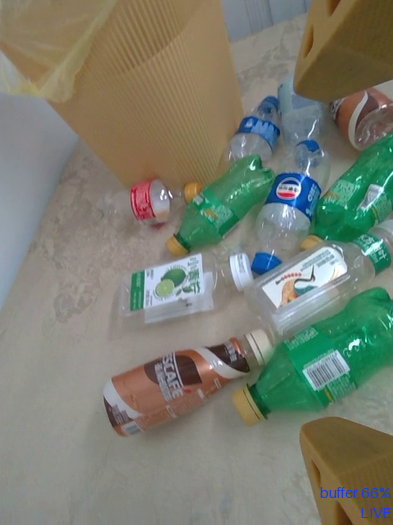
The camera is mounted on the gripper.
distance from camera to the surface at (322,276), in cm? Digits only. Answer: 27.6
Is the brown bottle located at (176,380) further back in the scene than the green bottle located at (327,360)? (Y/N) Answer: Y
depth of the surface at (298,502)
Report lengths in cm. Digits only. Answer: 25.1
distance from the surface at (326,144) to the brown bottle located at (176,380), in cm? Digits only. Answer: 36.6
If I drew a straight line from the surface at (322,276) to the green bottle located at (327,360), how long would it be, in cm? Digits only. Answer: 7.2
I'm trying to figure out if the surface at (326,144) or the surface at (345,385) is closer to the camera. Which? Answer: surface at (345,385)
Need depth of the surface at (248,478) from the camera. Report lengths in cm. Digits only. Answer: 27.2
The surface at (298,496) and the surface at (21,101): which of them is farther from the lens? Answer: surface at (21,101)
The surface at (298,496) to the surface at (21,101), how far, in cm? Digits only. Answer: 75.3
